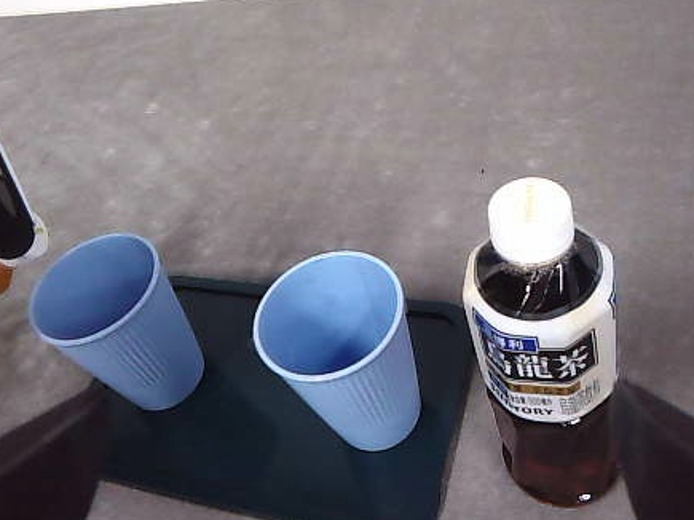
Query: Is the separation between point (511, 268) and the camera under 200 millimetres? True or false?
Result: false
Query: What is the distance between the camera and point (693, 19)?
Result: roughly 611 millimetres
Query: In this picture, how far from the camera is point (123, 399)?
Result: roughly 506 millimetres
Query: Please determine whether point (93, 456) is closer to the camera than point (35, 279). True or false?
Result: true
Query: Looking at this photo, what's the depth of point (48, 21)?
Result: roughly 910 millimetres
Query: How far off is point (217, 75) from whoever took this picture?
Result: roughly 738 millimetres
